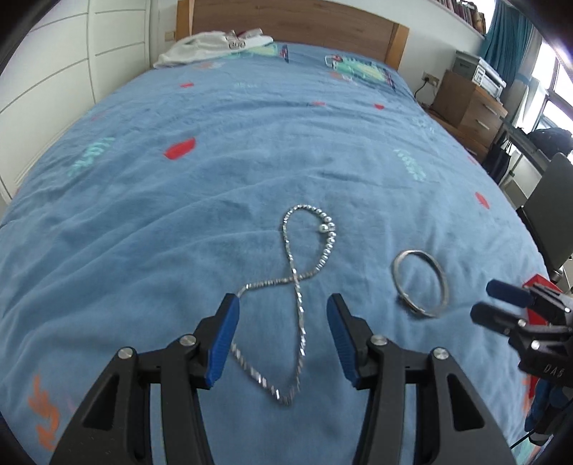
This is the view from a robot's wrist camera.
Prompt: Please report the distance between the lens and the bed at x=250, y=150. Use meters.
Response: Around 0.243 meters.

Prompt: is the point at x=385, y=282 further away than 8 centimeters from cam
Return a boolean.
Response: True

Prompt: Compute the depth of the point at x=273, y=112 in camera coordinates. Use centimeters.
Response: Around 32.9 centimeters.

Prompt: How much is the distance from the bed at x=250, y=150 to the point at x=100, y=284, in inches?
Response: Around 8.3 inches.

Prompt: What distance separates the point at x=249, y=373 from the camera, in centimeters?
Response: Around 11.6 centimeters.

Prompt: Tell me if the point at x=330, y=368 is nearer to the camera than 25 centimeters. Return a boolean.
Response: True

